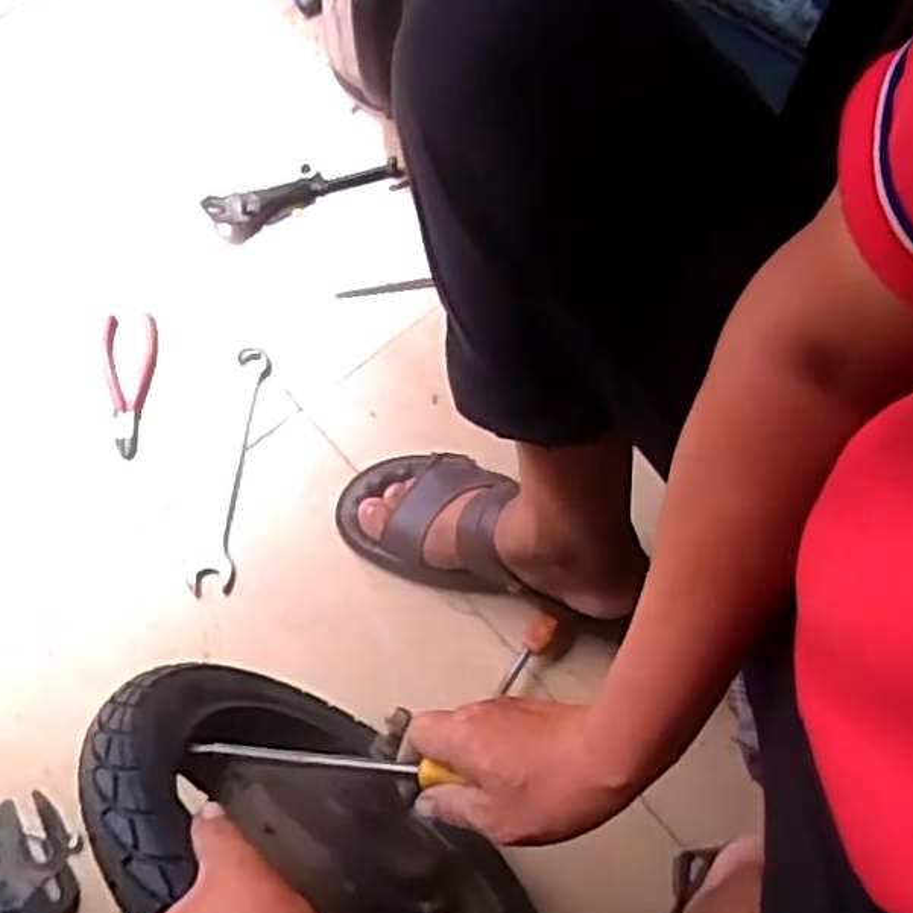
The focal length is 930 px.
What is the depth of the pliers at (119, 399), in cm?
88.2
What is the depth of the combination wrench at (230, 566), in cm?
86.2
